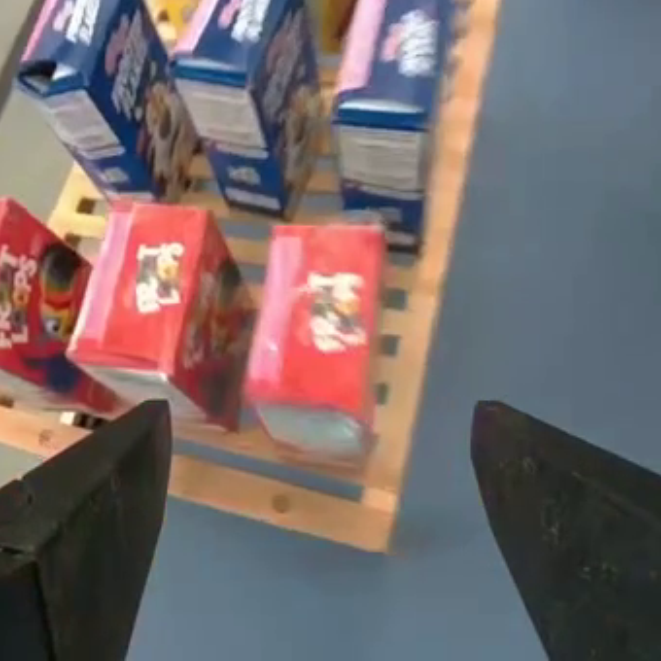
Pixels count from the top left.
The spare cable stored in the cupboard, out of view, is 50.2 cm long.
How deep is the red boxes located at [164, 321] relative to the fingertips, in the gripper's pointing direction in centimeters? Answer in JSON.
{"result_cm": 12.5}
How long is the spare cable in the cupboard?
The spare cable is 50.2 cm long.
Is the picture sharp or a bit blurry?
The picture is a bit blurry.
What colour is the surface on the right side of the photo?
It is a greyish blue.
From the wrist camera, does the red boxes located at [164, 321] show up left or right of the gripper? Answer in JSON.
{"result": "left"}
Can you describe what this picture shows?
Small cereal-style boxes stand in rows on a slatted wooden rack, with two dark gripper fingers reaching in from the lower corners.
